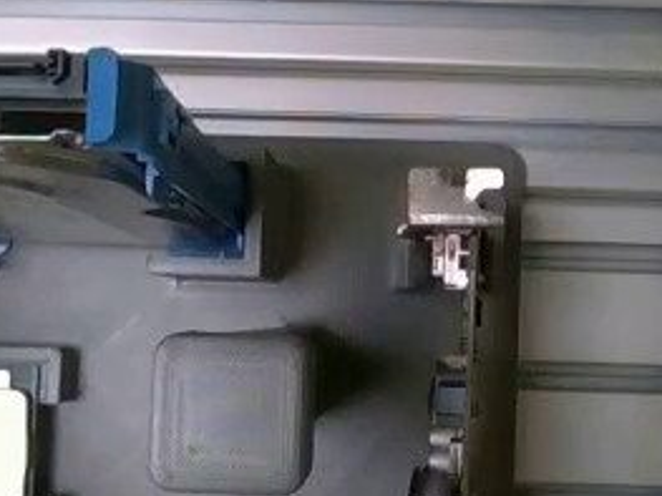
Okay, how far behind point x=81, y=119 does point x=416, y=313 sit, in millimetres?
142 millimetres

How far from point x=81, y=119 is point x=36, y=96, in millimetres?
9 millimetres

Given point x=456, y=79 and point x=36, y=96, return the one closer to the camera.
Point x=36, y=96

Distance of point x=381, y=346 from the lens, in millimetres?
318 millimetres

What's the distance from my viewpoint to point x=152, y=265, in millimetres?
289 millimetres

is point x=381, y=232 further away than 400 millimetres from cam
No

